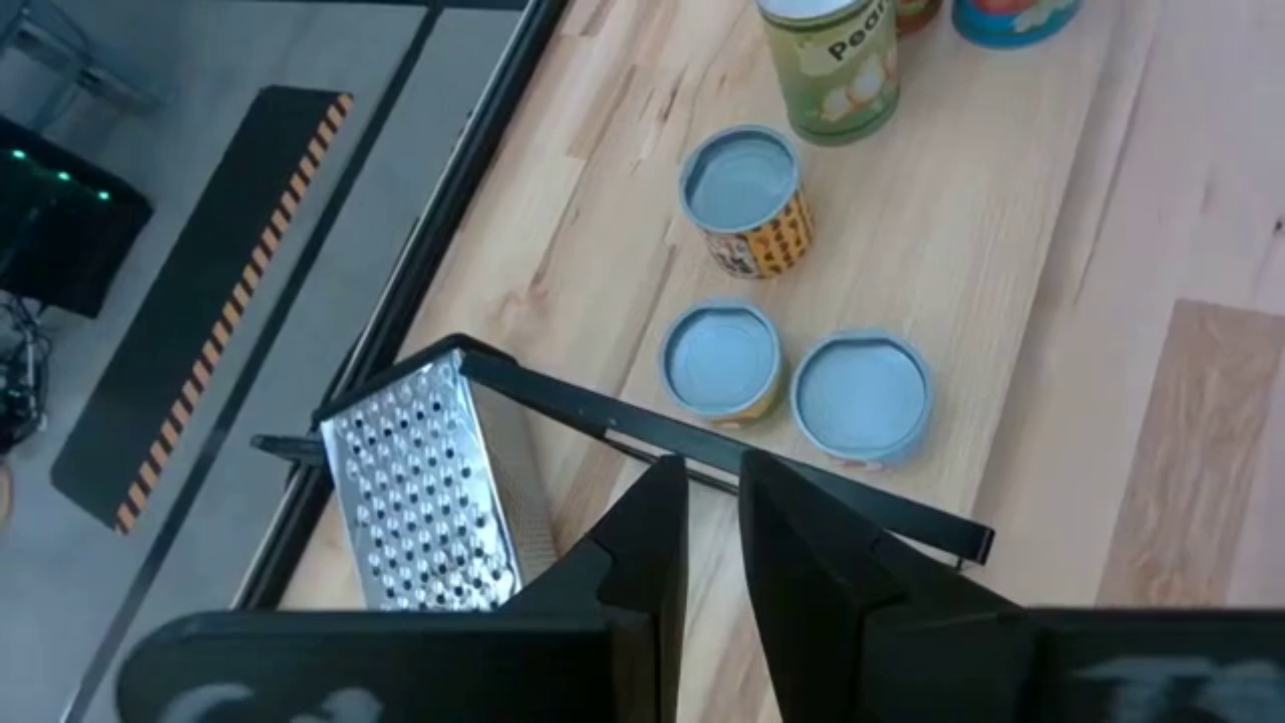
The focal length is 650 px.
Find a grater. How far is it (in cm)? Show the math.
Location: (444, 509)
Endpoints: (344, 513), (532, 463)
Size in pixels = sqrt((532 - 344)^2 + (513 - 463)^2) = 195 px
Actual size ≈ 12.3 cm
Distance = focal length * actual size / size in pixels = 650 * 12.3 / 195 = 41.0 cm
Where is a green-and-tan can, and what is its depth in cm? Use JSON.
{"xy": [832, 37], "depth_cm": 31.4}
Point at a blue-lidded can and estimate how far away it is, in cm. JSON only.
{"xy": [988, 29], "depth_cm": 36.2}
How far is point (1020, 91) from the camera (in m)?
0.361
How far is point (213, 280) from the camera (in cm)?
209.5
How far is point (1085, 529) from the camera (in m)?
0.321
